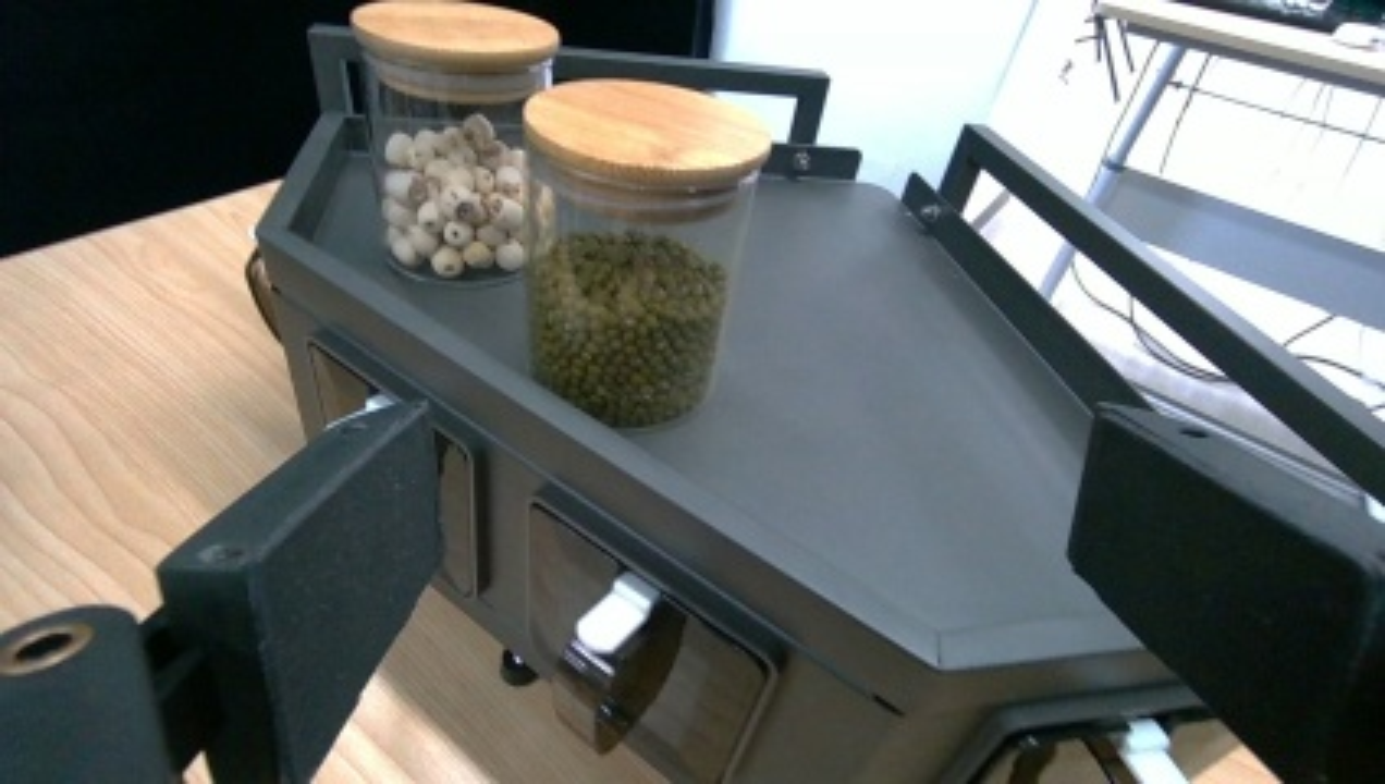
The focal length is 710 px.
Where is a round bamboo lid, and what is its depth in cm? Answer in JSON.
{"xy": [648, 135], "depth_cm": 18.1}
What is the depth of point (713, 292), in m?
0.202
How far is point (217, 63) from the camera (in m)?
1.102
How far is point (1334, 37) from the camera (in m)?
1.099
